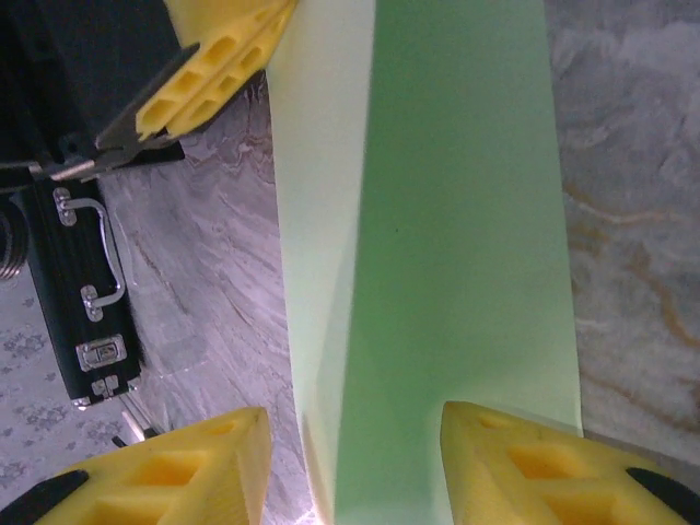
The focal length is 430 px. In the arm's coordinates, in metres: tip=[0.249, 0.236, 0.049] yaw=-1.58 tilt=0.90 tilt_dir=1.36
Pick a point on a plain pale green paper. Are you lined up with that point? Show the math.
Plain pale green paper: pixel (427, 261)
Spot straight below the gripper: (452, 372)
Error right in the picture: about -0.009 m
Error up in the picture: about 0.029 m
Picture right, in the arm's axes = (cos(yaw), sin(yaw)) = (cos(-1.58), sin(-1.58)) = (-0.009, -1.000)
Picture up, in the arm's axes = (-sin(yaw), cos(yaw)) = (1.000, -0.009)
Move = error right * picture right + error up * picture up = -0.009 * (-0.009, -1.000) + 0.029 * (1.000, -0.009) = (0.029, 0.009) m
Goal = tip + move = (0.249, 0.236) + (0.029, 0.009) = (0.278, 0.245) m
Length of the move = sqrt(0.029^2 + 0.009^2) = 0.030 m
Lined up (within 0.02 m)? 0.030 >= 0.02, so no
